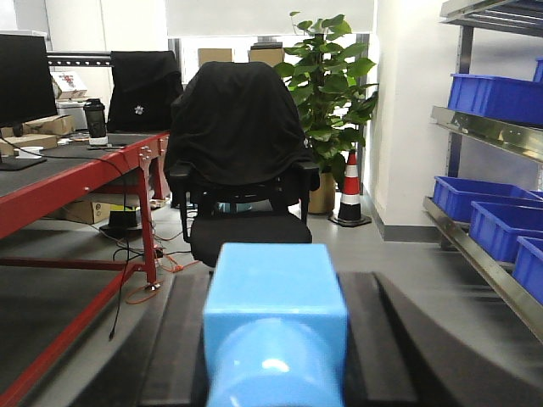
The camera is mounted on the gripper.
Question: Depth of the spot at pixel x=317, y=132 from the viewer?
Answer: 2780 millimetres.

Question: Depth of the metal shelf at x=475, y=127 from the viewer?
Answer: 1782 millimetres.

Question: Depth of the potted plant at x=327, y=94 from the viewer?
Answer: 2856 millimetres.

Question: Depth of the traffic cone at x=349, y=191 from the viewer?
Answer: 2869 millimetres.

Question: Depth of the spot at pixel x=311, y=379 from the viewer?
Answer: 74 millimetres.

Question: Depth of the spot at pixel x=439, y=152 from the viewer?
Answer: 2397 millimetres.

